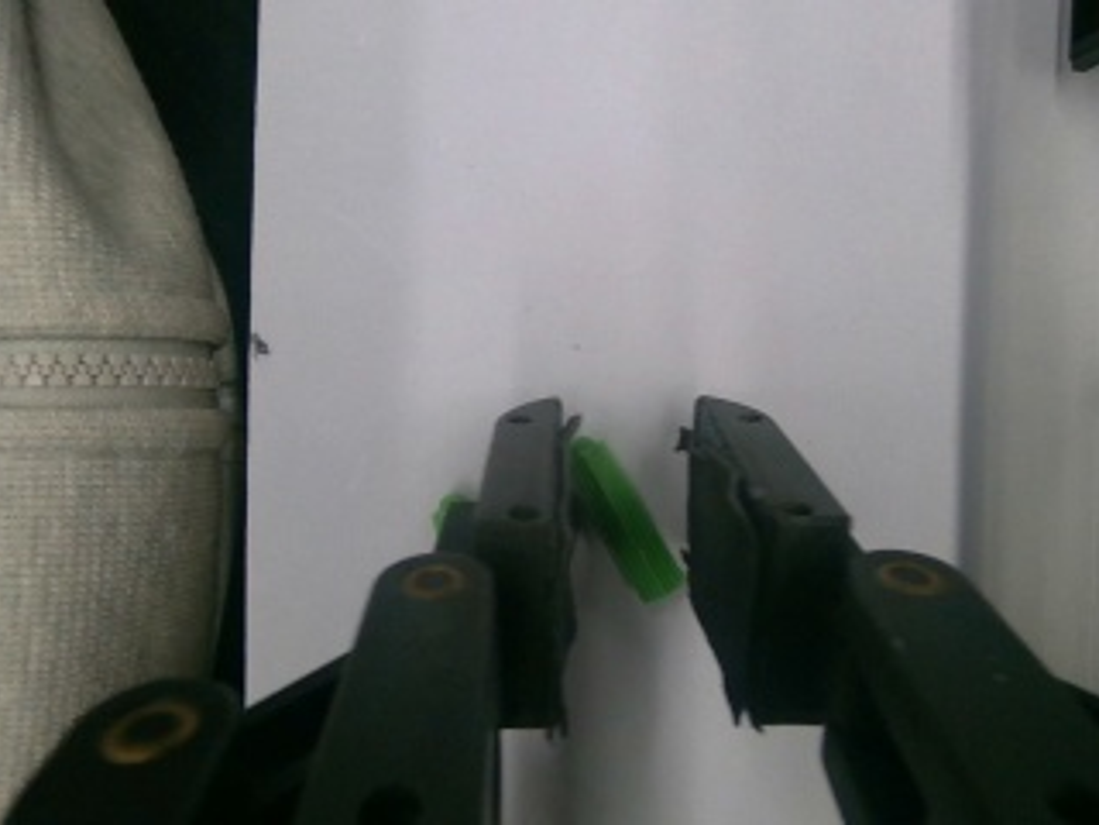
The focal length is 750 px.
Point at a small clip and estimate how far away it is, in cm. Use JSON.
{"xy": [623, 520], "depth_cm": 9.2}
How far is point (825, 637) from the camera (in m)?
0.07
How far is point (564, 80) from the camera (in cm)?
11.2
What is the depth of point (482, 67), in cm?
11.2
